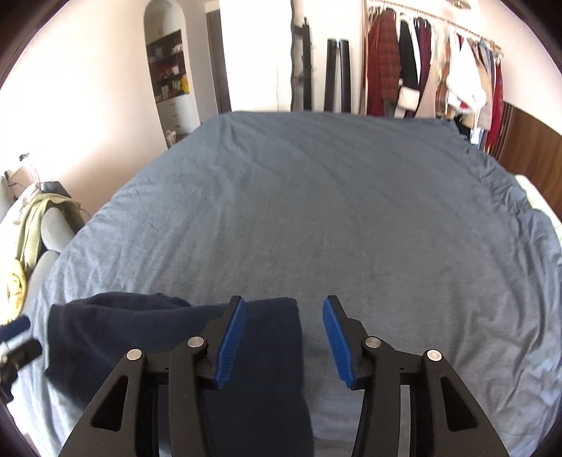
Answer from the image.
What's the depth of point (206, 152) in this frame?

732 millimetres

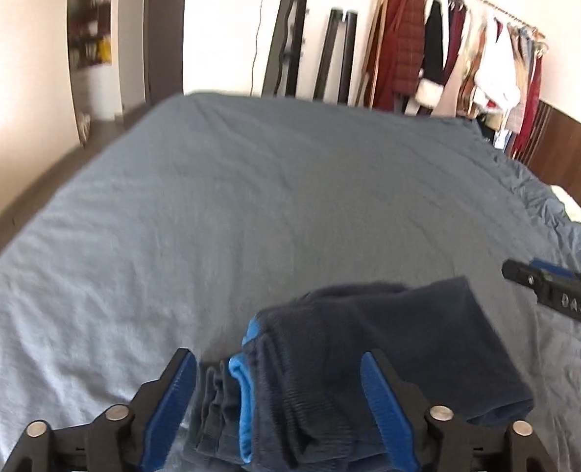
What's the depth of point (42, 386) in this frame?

221 millimetres

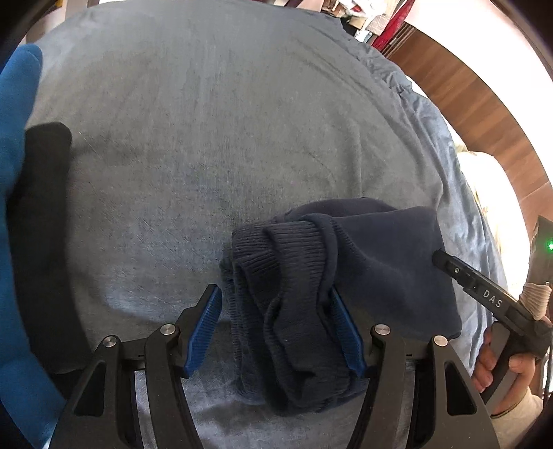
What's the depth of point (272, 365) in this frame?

91 millimetres

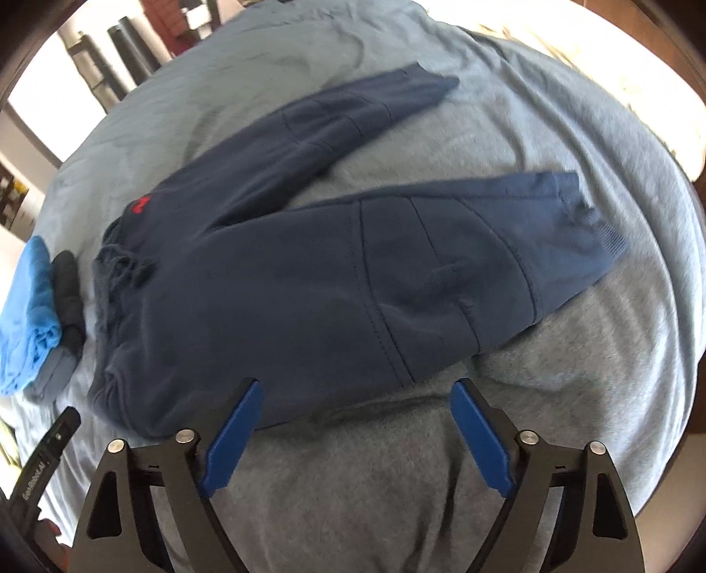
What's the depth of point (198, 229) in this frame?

195 millimetres

